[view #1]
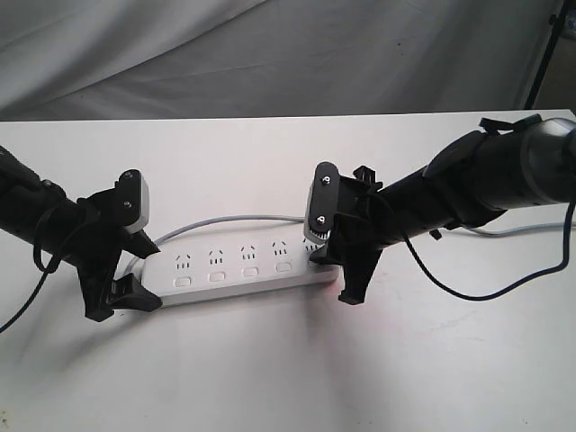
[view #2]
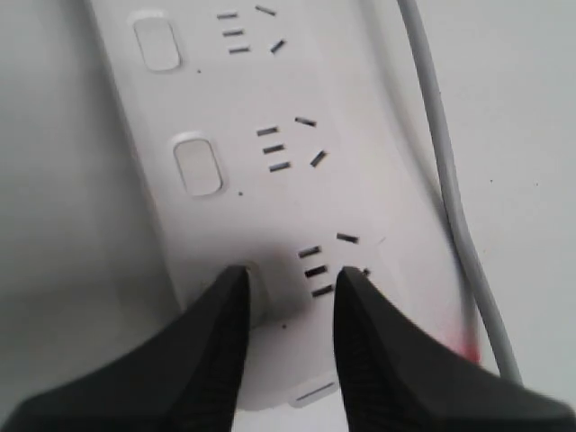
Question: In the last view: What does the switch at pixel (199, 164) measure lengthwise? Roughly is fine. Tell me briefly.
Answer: About 19 mm, I think.

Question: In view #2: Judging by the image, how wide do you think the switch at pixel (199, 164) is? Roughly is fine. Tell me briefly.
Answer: Maybe 12 mm.

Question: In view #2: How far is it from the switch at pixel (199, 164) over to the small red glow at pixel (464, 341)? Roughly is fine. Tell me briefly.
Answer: Roughly 132 mm.

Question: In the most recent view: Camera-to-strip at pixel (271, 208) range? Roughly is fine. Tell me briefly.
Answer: Its depth is about 142 mm.

